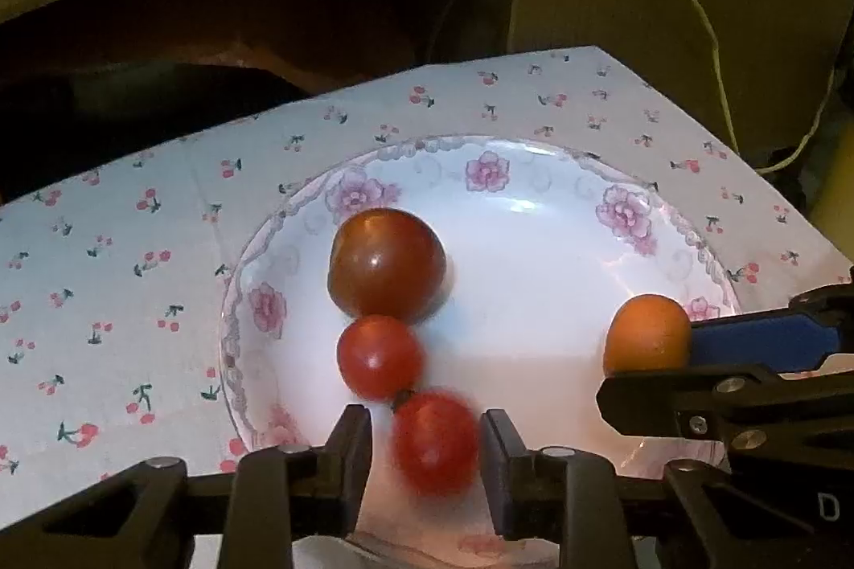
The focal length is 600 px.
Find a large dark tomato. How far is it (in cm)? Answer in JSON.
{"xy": [386, 264], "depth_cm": 19.8}
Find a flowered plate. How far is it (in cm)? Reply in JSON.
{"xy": [542, 274], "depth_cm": 23.8}
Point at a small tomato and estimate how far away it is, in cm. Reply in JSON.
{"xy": [379, 355], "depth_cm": 18.6}
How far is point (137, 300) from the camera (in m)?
0.236
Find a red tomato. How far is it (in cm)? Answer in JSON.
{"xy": [433, 442], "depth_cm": 15.5}
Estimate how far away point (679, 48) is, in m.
0.410
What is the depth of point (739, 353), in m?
0.156
